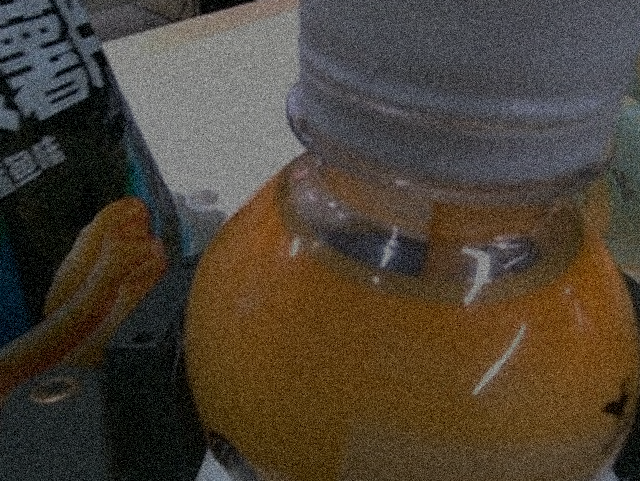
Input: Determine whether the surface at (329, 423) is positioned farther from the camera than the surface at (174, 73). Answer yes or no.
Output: No
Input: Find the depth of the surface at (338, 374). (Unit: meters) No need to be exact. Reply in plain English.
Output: The camera sees the surface at (338, 374) at a depth of 0.06 m.
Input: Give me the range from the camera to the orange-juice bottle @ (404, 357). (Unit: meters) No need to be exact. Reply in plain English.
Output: The distance between the lens and the orange-juice bottle @ (404, 357) is 0.06 m.
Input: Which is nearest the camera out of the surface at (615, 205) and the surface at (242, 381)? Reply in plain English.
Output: In the comparison between the surface at (615, 205) and the surface at (242, 381), the closer to the camera is the surface at (242, 381).
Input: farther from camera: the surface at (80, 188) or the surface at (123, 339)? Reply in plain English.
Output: Between the surface at (80, 188) and the surface at (123, 339), the one lying at greater depth is the surface at (80, 188).
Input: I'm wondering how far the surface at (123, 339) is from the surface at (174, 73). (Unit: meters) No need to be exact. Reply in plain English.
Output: Taking depth into account, the surface at (174, 73) and the surface at (123, 339) are 0.35 m apart.
